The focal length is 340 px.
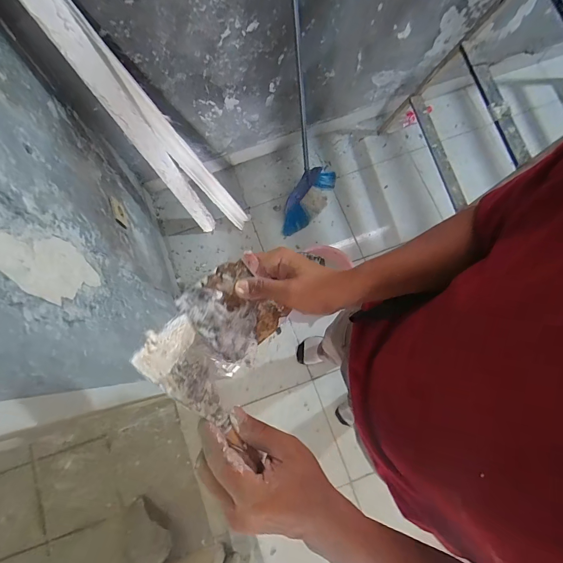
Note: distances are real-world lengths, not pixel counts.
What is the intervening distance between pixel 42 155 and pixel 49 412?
0.524 metres

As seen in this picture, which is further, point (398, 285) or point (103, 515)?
point (103, 515)

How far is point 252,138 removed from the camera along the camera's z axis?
1495 mm

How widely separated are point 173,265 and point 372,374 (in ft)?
4.100

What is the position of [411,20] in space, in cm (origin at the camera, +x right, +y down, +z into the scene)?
(45.9, -92.1, 120.2)

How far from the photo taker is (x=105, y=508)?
1.311 metres

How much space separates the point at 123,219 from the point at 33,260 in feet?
1.833

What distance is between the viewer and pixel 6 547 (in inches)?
51.32

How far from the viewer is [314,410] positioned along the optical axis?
136.5 centimetres

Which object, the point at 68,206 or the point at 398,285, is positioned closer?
the point at 398,285

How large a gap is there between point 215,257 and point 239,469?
1341 millimetres

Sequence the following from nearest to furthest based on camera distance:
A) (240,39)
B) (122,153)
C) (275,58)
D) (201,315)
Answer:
(201,315)
(240,39)
(275,58)
(122,153)

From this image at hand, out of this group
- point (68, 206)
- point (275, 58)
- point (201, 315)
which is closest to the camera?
point (201, 315)

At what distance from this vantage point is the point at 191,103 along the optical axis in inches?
47.23

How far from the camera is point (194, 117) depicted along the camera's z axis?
1262 mm

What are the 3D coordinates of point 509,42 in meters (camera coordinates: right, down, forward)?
(0.944, -0.988, 1.411)

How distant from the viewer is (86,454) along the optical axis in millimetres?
1365

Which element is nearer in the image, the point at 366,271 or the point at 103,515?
the point at 366,271

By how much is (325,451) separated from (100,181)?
4.056 feet

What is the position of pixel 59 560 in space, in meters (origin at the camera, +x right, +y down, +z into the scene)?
(-0.817, 1.028, 1.255)

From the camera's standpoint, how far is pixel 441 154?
1.297 meters

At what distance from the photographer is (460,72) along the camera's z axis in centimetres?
157.2

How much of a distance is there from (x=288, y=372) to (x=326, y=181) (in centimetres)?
87.2
